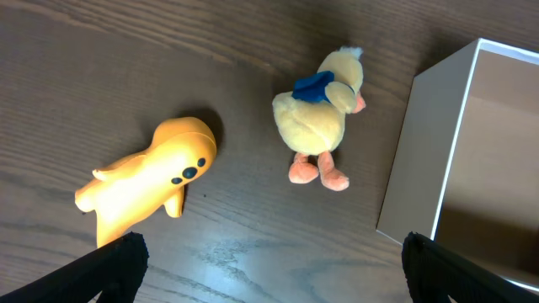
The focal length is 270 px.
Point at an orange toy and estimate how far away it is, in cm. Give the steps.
Location: (137, 185)
Edges: (97, 221), (214, 138)
Apparent size = sqrt((214 - 97)^2 + (221 - 138)^2) = 143 px
Real size ≈ 13.0 cm
Depth = focal length * real size / apparent size = 270 * 13.0 / 143 = 24.5 cm
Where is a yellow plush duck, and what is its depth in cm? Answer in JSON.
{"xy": [312, 108], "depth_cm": 25.6}
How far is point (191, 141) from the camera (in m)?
0.250
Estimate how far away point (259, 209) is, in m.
0.309
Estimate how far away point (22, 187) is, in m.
0.304
